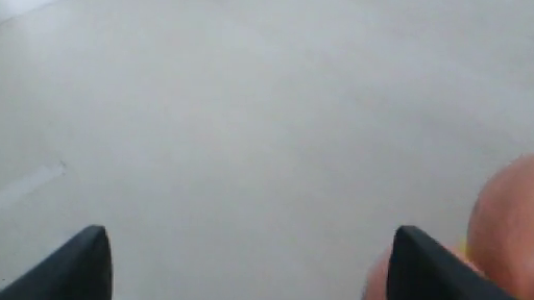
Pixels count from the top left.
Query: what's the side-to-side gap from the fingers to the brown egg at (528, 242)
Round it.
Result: Right 8 cm
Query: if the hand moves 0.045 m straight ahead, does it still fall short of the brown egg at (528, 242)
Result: No
